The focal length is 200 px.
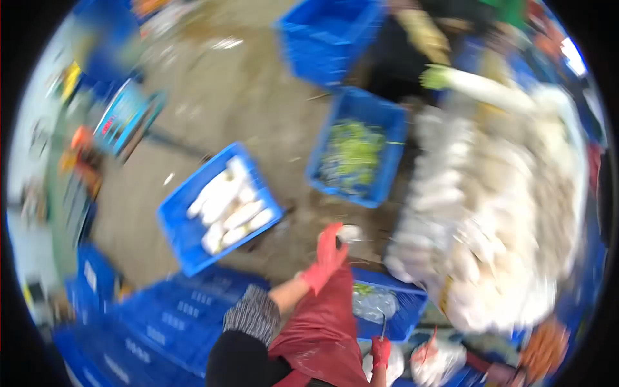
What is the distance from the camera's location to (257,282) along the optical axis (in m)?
1.236

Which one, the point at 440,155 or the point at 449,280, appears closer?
the point at 449,280

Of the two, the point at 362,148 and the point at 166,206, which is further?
the point at 362,148

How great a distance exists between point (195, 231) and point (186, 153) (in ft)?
2.585

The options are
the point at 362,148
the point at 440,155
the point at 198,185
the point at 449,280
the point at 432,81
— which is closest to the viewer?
the point at 432,81

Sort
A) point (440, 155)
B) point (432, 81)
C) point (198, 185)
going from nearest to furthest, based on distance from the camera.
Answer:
point (432, 81) → point (440, 155) → point (198, 185)

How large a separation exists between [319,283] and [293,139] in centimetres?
96.7

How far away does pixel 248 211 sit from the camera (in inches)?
34.98

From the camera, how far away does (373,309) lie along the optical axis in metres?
1.133

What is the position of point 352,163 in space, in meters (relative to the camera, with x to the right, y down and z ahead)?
(0.265, -0.208, 1.226)

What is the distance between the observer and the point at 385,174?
41.32 inches

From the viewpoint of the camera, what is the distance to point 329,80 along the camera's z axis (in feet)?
3.532

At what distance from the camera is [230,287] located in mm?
1013

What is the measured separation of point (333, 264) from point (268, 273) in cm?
94.9

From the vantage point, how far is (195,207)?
1016 mm

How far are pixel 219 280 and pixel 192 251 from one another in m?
0.298

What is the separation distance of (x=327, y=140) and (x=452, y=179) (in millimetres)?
748

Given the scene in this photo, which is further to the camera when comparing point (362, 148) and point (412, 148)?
point (362, 148)

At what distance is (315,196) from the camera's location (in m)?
1.167

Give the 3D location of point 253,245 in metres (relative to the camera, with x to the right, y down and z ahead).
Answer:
(-0.384, 0.327, 1.254)

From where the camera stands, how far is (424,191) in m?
0.859

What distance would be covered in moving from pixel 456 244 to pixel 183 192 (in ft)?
3.881

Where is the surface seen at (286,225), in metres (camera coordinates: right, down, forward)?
(-0.157, 0.185, 1.252)
